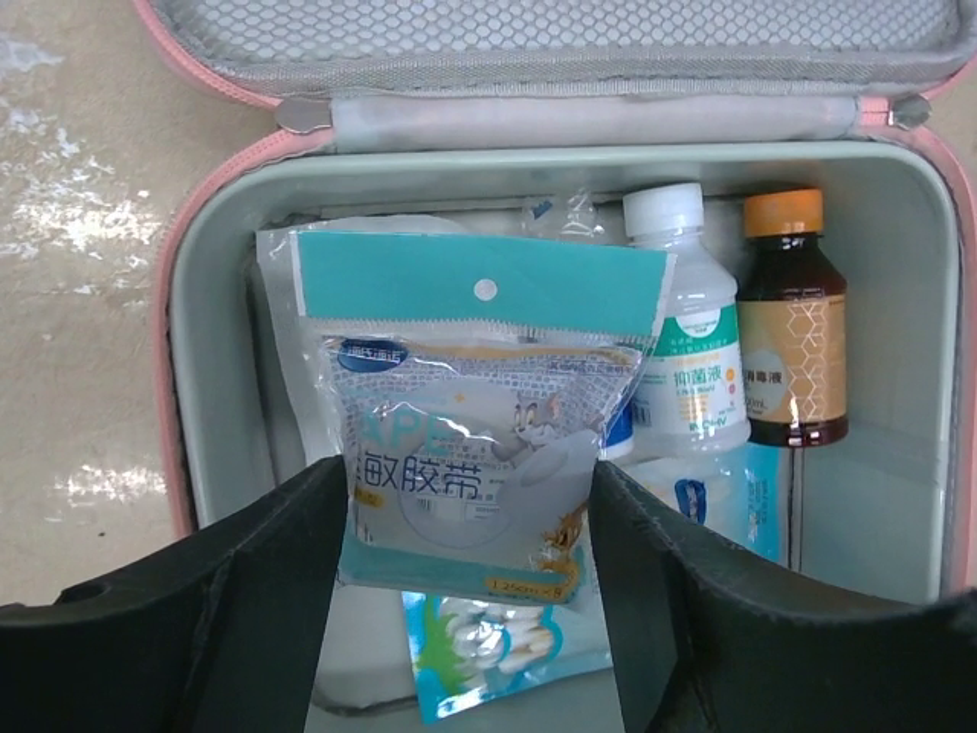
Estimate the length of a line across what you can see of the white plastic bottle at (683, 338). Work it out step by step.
Physical size: about 9.8 cm
Edge pixels: (670, 186), (694, 454)
Size in pixels = sqrt((694 - 670)^2 + (454 - 186)^2) = 269 px
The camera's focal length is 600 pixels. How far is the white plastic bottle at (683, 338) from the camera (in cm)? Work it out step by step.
Depth = focal length * physical size / size in pixels = 600 * 9.8 / 269 = 21.9 cm
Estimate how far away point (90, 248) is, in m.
0.210
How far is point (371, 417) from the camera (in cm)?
13.3
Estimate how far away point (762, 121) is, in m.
0.172
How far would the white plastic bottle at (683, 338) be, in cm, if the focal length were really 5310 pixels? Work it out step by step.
Depth = focal length * physical size / size in pixels = 5310 * 9.8 / 269 = 193.4 cm
